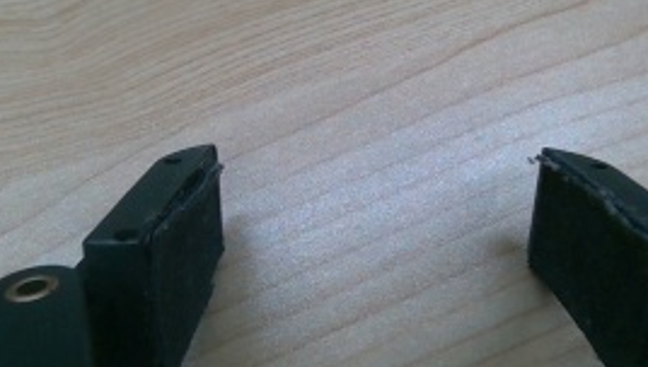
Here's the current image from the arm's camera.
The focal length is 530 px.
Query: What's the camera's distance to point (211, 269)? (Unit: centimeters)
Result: 9.2 cm.
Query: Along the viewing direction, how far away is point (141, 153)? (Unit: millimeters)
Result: 118 mm.
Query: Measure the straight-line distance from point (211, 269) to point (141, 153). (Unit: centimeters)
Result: 4.0 cm.
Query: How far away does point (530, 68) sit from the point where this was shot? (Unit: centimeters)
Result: 12.8 cm.
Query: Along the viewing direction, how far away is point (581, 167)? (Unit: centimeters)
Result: 8.2 cm.
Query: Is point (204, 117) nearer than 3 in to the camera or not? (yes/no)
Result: No.
